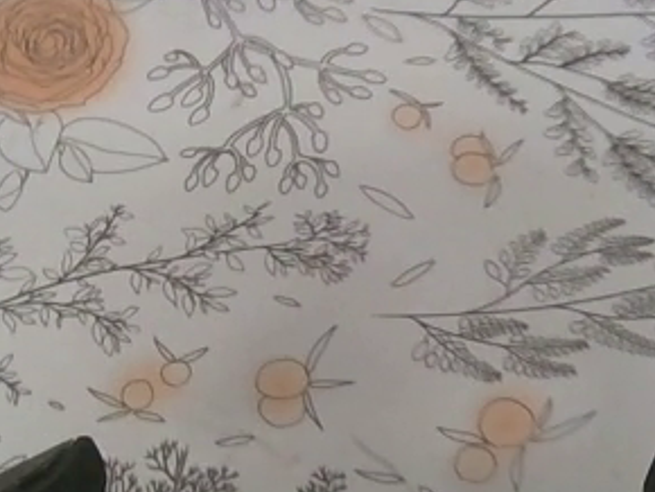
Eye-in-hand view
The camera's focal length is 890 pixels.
In this image, the depth of point [202, 407] is roughly 0.185 m.
The depth of point [412, 326] is 0.191 m.
As for point [443, 427] and point [651, 91], the farther away is point [651, 91].
From point [202, 407] to point [651, 91] it is 0.129 m.
The camera is separated from point [312, 375] by 0.187 m.
A string stretched from point [312, 375] to point [443, 427] would measure 0.030 m.
